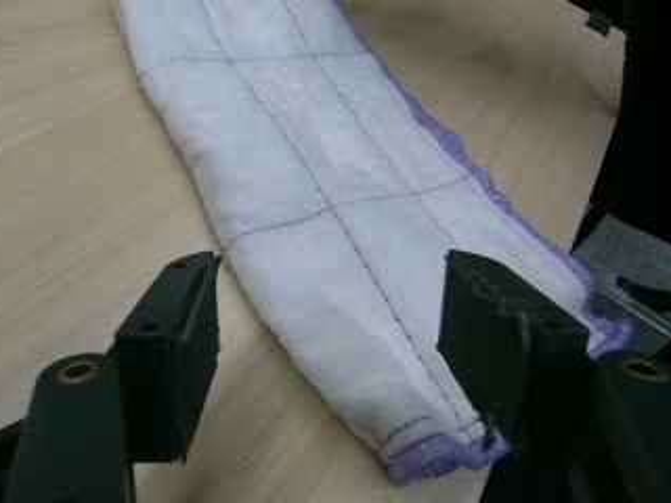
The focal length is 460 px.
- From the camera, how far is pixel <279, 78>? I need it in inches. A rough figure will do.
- around 9in
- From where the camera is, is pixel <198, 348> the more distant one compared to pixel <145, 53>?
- nope
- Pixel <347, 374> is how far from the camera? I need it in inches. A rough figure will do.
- around 5in
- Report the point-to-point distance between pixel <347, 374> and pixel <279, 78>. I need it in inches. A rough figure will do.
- around 6in
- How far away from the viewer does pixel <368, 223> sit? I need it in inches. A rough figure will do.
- around 7in
